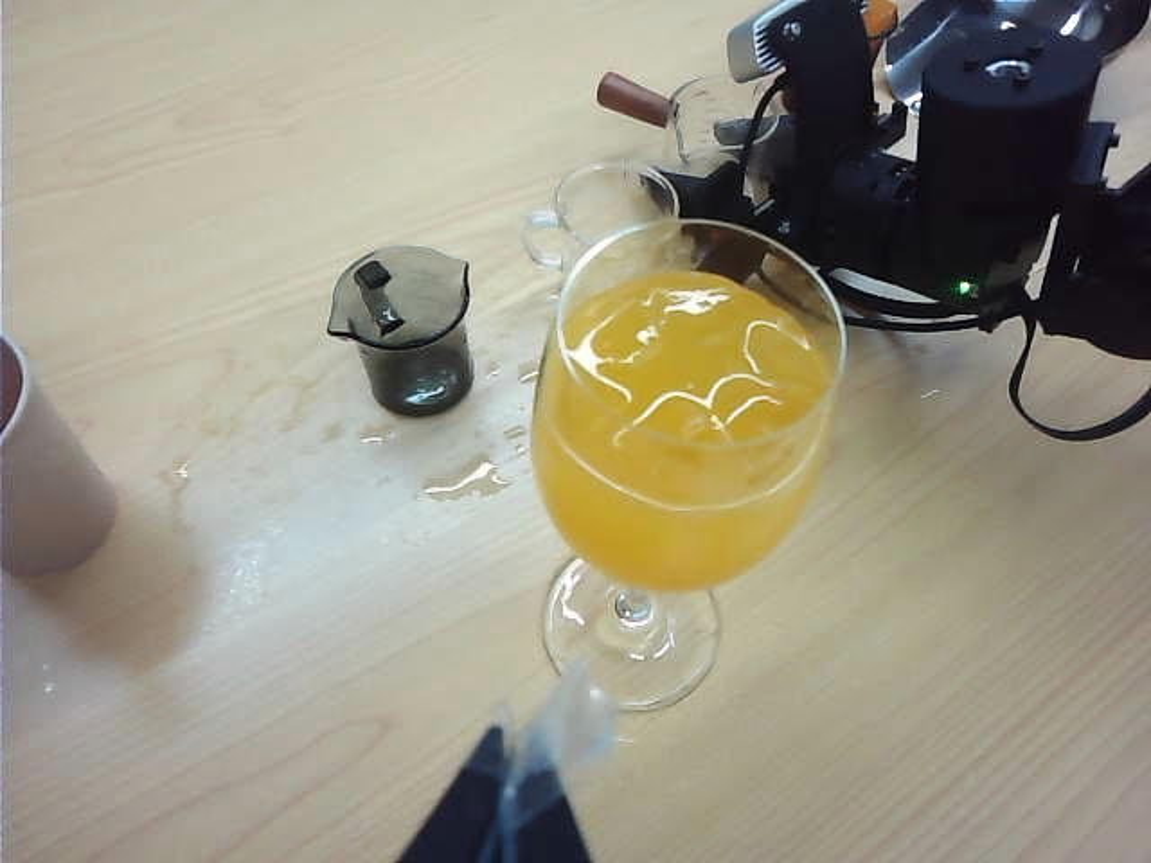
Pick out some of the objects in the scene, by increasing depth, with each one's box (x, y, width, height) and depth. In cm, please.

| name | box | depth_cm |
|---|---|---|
| clear glass cup | [532, 219, 313, 491] | 17.1 |
| pink cup | [0, 336, 115, 239] | 32.3 |
| clear glass cup | [522, 160, 158, 110] | 48.1 |

